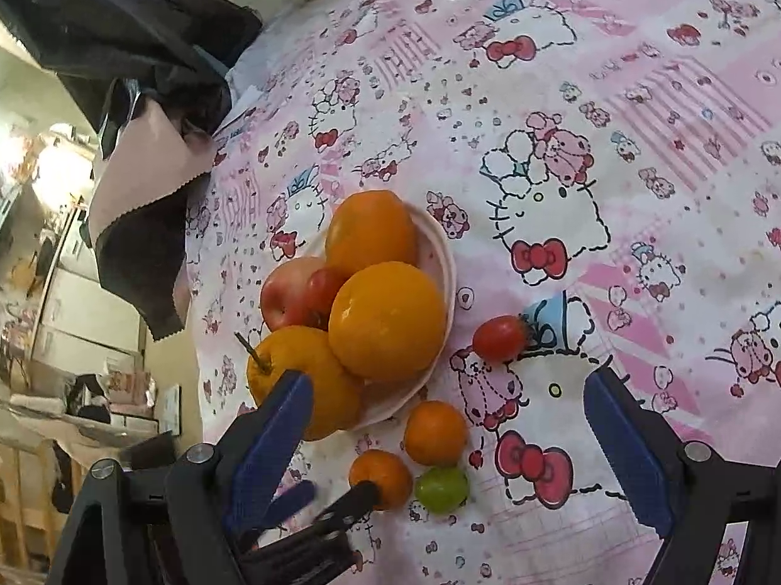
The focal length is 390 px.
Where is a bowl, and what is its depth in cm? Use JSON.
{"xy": [381, 397], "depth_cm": 26.6}
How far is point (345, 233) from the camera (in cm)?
28.2
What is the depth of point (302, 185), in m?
0.464
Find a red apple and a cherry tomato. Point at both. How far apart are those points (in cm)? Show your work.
Red apple: pixel (283, 292), depth ≈ 29.2 cm
Cherry tomato: pixel (500, 338), depth ≈ 23.8 cm
Difference in the image plane ≈ 16.6 cm
Depth difference = 29.2 − 23.8 = 5.4 cm
Total distance = √(difference in the image plane² + depth difference²) = √(16.6² + 5.4²) = 17.5 cm
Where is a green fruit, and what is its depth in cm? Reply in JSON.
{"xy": [444, 488], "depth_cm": 21.9}
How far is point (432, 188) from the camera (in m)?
0.335
